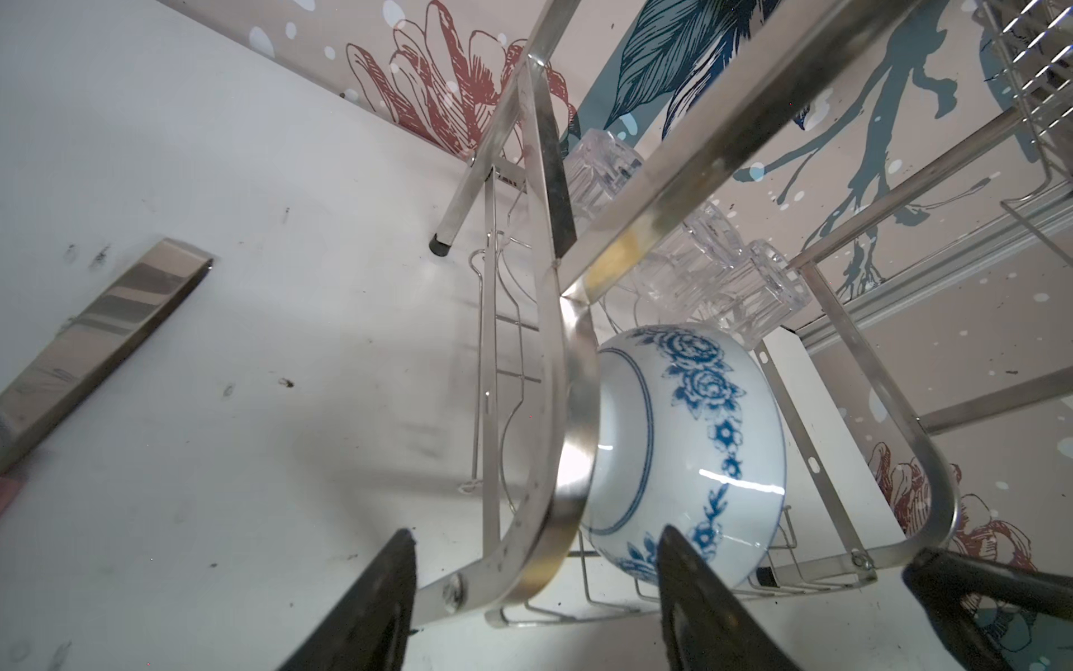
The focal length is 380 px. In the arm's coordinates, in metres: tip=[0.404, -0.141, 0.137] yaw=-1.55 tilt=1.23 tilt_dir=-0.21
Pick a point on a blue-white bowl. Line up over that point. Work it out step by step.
Blue-white bowl: pixel (691, 455)
Spot straight below the gripper: (499, 557)
Gap right in the image ≈ 0.066 m
Gap up in the image ≈ 0.033 m
Image right, in the arm's axes = (cos(yaw), sin(yaw)) = (cos(-1.55), sin(-1.55)) = (0.021, -1.000)
Image up, in the arm's axes = (-sin(yaw), cos(yaw)) = (1.000, 0.021)
Move = gap right × image right + gap up × image up = 0.066 × (0.021, -1.000) + 0.033 × (1.000, 0.021) = (0.034, -0.065) m
Goal = tip + move = (0.404, -0.141) + (0.034, -0.065) = (0.438, -0.206) m
Distance to move = √(0.034² + (-0.065)²) = 0.073 m
Lined up to begin with (within 0.02 m)? 0.073 ≥ 0.02, so no
